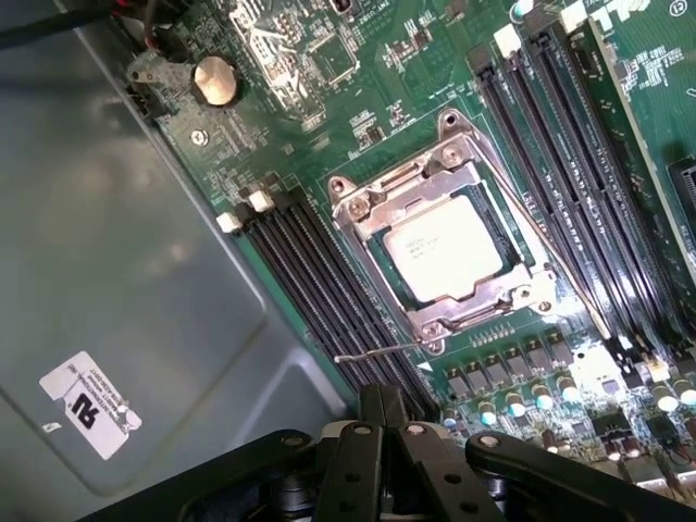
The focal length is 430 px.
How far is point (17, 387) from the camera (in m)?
0.112
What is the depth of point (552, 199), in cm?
17.4
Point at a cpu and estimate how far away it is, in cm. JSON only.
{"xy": [446, 249], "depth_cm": 18.8}
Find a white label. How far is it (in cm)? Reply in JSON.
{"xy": [91, 405], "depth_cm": 12.7}
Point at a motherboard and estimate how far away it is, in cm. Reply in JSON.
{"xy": [358, 119], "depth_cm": 18.4}
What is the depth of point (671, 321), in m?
0.182
